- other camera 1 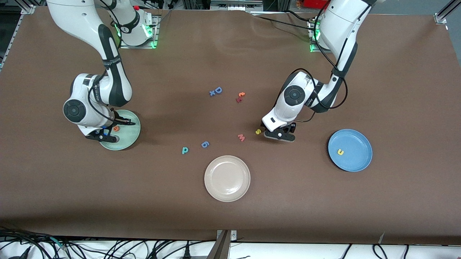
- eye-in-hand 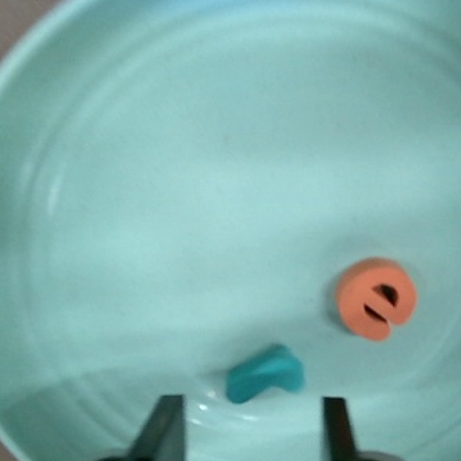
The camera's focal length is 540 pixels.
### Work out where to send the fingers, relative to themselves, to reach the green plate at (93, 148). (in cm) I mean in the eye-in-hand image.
4.4 cm left, 8.5 cm up and 0.3 cm back, gripper frame.

